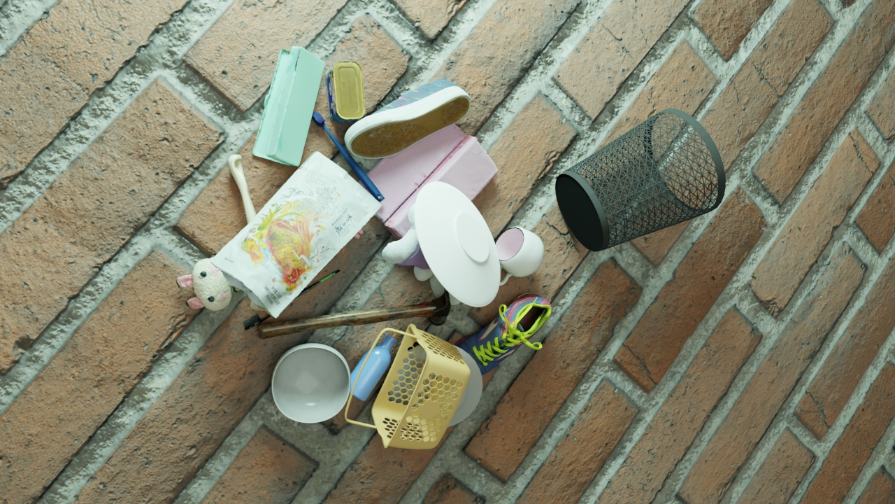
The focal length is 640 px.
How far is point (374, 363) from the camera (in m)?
1.121
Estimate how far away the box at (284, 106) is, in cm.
107.4
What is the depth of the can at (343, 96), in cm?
109.0
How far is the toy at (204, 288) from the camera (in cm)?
104.5
